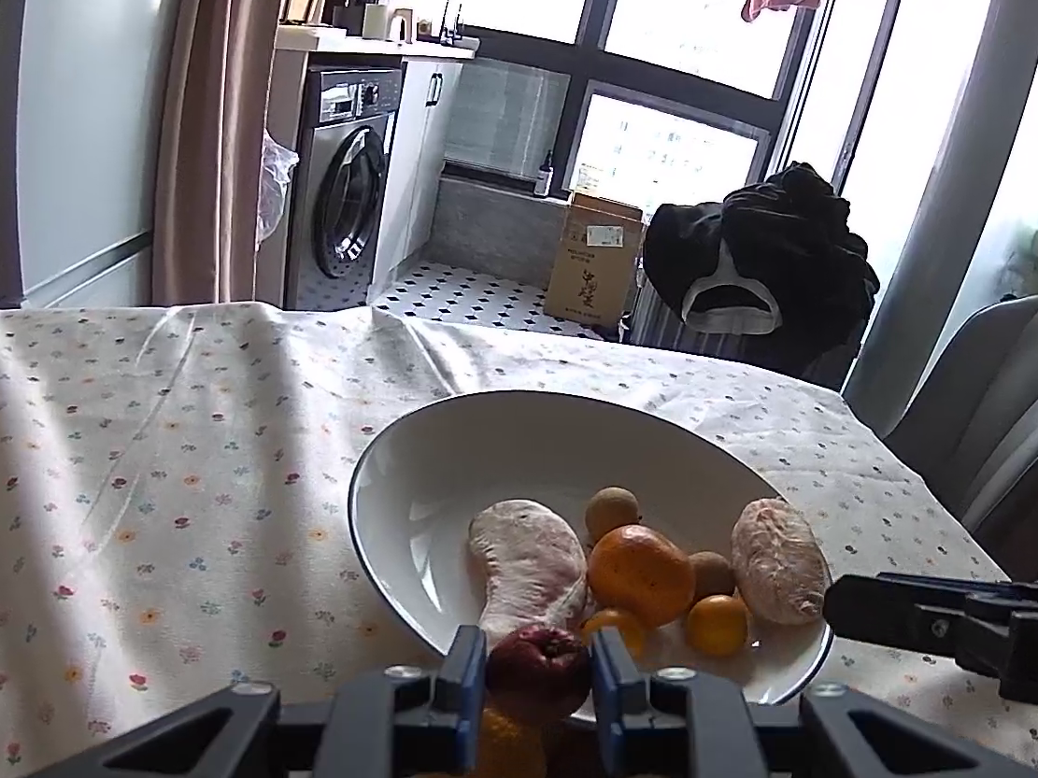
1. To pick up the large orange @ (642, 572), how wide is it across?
44mm
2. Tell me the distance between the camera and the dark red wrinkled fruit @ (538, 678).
136mm
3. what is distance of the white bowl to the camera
321mm
